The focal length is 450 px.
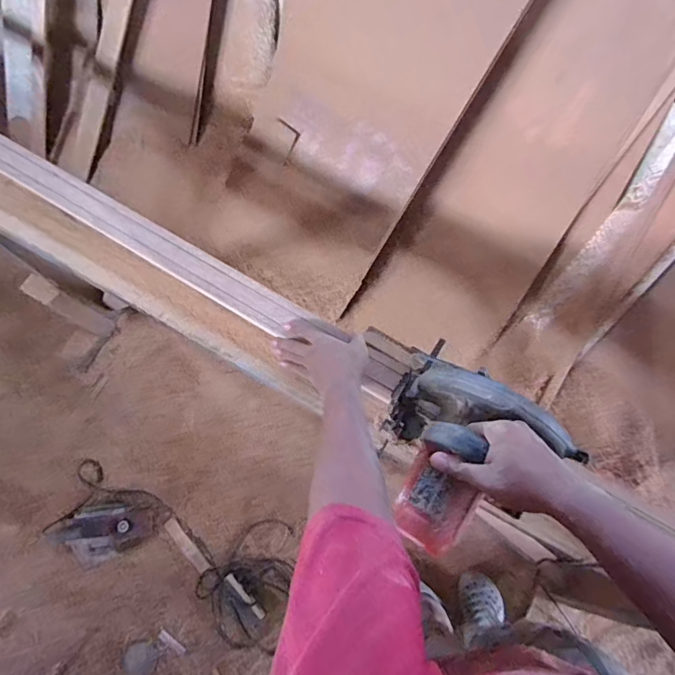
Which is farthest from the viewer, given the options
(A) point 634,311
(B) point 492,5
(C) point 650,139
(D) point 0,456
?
(D) point 0,456

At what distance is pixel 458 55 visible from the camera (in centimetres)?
112.0

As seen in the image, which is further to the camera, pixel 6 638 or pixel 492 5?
pixel 6 638

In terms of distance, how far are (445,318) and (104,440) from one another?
121.0cm

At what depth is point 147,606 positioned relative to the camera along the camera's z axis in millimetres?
1353

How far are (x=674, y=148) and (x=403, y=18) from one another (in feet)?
2.519

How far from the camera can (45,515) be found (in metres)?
1.466

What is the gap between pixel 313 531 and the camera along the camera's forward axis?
0.422 meters

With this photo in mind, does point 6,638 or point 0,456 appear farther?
point 0,456

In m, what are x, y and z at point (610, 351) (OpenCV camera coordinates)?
(0.801, 0.040, 1.322)

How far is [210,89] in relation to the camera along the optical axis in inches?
58.64

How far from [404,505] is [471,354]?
0.923 m

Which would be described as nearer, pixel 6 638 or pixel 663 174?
pixel 663 174

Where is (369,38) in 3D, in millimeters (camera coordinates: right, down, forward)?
(87, -807, 1217)

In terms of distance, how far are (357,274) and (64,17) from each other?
133.1 cm

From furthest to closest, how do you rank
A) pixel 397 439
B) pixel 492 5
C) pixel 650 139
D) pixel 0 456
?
pixel 0 456
pixel 650 139
pixel 492 5
pixel 397 439

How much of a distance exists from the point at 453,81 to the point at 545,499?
42.14 inches

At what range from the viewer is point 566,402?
4.447 feet

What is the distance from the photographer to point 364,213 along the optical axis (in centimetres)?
130.3

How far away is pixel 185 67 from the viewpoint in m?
1.502

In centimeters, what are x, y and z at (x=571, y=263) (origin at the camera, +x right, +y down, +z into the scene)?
(68.1, -21.7, 131.1)

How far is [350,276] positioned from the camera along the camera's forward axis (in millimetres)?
1396

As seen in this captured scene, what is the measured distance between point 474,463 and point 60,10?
192.2cm
